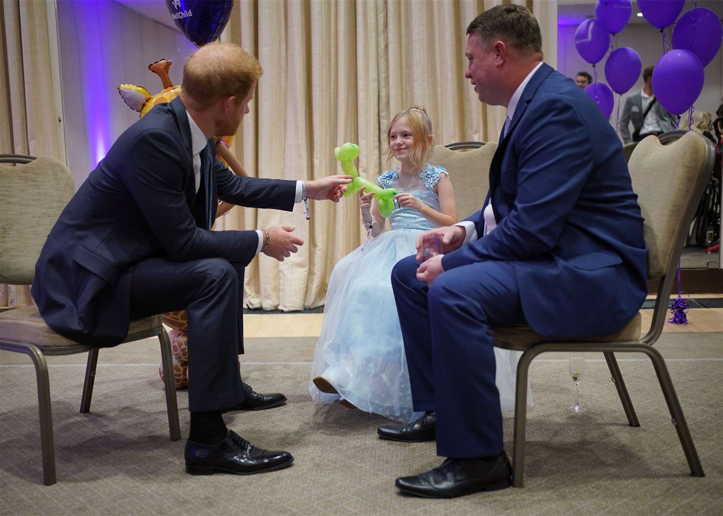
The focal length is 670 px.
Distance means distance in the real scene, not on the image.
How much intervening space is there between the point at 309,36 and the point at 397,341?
9.76 ft

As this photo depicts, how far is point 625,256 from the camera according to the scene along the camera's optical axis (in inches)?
70.9

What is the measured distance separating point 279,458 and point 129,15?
4.39m

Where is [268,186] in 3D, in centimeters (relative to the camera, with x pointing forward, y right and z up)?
(266, -37, 29)

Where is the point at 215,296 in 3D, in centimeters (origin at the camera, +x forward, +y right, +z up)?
(198, -43, -12)

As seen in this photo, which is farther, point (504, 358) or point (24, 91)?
point (24, 91)

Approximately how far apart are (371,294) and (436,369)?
83cm

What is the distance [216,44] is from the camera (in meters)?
2.05

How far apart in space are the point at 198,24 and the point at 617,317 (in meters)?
2.29

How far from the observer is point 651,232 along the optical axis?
75.7 inches

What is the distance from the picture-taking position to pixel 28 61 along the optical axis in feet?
15.9

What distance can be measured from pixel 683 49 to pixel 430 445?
9.80 feet

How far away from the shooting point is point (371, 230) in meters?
2.99

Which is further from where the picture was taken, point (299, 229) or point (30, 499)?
point (299, 229)

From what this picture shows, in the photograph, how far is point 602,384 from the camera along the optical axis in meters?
2.84

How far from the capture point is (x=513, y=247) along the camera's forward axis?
1791 millimetres

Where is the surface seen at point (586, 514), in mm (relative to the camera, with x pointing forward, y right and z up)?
(1677, 564, -642)

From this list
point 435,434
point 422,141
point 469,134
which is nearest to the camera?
point 435,434

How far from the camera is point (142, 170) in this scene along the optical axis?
1938 millimetres

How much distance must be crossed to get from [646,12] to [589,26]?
489mm

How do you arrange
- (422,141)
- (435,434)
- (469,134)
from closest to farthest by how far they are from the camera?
(435,434), (422,141), (469,134)

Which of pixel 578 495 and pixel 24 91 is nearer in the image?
pixel 578 495

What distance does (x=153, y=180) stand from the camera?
1.94 meters
